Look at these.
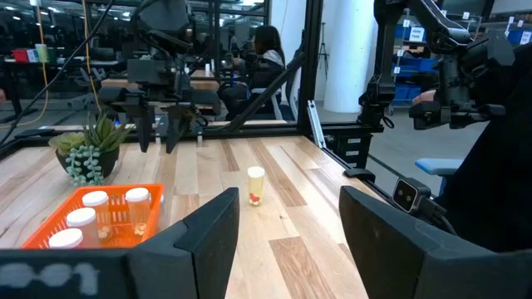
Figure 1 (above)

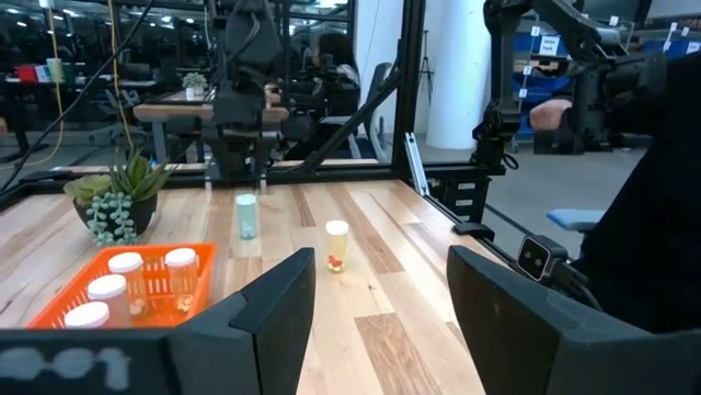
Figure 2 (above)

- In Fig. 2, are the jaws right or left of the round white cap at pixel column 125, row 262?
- right
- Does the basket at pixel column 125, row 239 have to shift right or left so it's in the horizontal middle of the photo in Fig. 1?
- right
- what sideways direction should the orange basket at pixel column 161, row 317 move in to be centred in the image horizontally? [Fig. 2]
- right
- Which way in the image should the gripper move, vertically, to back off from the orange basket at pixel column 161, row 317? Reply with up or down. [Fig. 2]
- up
